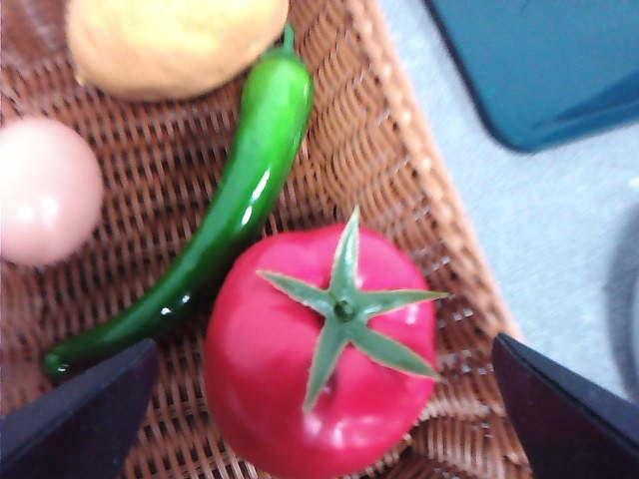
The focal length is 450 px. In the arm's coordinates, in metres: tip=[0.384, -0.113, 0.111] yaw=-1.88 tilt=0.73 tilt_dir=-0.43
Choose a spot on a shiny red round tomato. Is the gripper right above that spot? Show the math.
Shiny red round tomato: pixel (321, 350)
Spot straight below the gripper: (329, 350)
Offset right in the image ≈ -0.002 m
Offset up in the image ≈ 0.000 m
Image right, in the arm's axes = (cos(yaw), sin(yaw)) = (cos(-1.88), sin(-1.88)) = (-0.304, -0.953)
Image up, in the arm's axes = (-sin(yaw), cos(yaw)) = (0.953, -0.304)
Move = offset right × image right + offset up × image up = -0.002 × (-0.304, -0.953) + 0.000 × (0.953, -0.304) = (0.001, 0.002) m
Goal = tip + move = (0.384, -0.113) + (0.001, 0.002) = (0.385, -0.111) m
Distance to move = √(0.001² + 0.002²) = 0.002 m
Lined up (within 0.02 m)? 0.002 < 0.02, so yes
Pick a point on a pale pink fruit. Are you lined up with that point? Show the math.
Pale pink fruit: pixel (46, 190)
Spot straight below the gripper: (329, 350)
Offset right in the image ≈ -0.099 m
Offset up in the image ≈ 0.061 m
Image right, in the arm's axes = (cos(yaw), sin(yaw)) = (cos(-1.88), sin(-1.88)) = (-0.304, -0.953)
Image up, in the arm's axes = (-sin(yaw), cos(yaw)) = (0.953, -0.304)
Move = offset right × image right + offset up × image up = -0.099 × (-0.304, -0.953) + 0.061 × (0.953, -0.304) = (0.088, 0.076) m
Goal = tip + move = (0.384, -0.113) + (0.088, 0.076) = (0.472, -0.037) m
Distance to move = √(0.088² + 0.076²) = 0.116 m
Lined up (within 0.02 m)? 0.116 ≥ 0.02, so no
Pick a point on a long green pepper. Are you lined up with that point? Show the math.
Long green pepper: pixel (216, 230)
Spot straight below the gripper: (329, 350)
Offset right in the image ≈ -0.040 m
Offset up in the image ≈ 0.051 m
Image right, in the arm's axes = (cos(yaw), sin(yaw)) = (cos(-1.88), sin(-1.88)) = (-0.304, -0.953)
Image up, in the arm's axes = (-sin(yaw), cos(yaw)) = (0.953, -0.304)
Move = offset right × image right + offset up × image up = -0.040 × (-0.304, -0.953) + 0.051 × (0.953, -0.304) = (0.061, 0.023) m
Goal = tip + move = (0.384, -0.113) + (0.061, 0.023) = (0.445, -0.090) m
Distance to move = √(0.061² + 0.023²) = 0.065 m
Lined up (within 0.02 m)? 0.065 ≥ 0.02, so no
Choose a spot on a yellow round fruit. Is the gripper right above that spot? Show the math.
Yellow round fruit: pixel (169, 41)
Spot straight below the gripper: (329, 350)
Offset right in the image ≈ -0.058 m
Offset up in the image ≈ 0.116 m
Image right, in the arm's axes = (cos(yaw), sin(yaw)) = (cos(-1.88), sin(-1.88)) = (-0.304, -0.953)
Image up, in the arm's axes = (-sin(yaw), cos(yaw)) = (0.953, -0.304)
Move = offset right × image right + offset up × image up = -0.058 × (-0.304, -0.953) + 0.116 × (0.953, -0.304) = (0.128, 0.020) m
Goal = tip + move = (0.384, -0.113) + (0.128, 0.020) = (0.512, -0.093) m
Distance to move = √(0.128² + 0.020²) = 0.130 m
Lined up (within 0.02 m)? 0.130 ≥ 0.02, so no
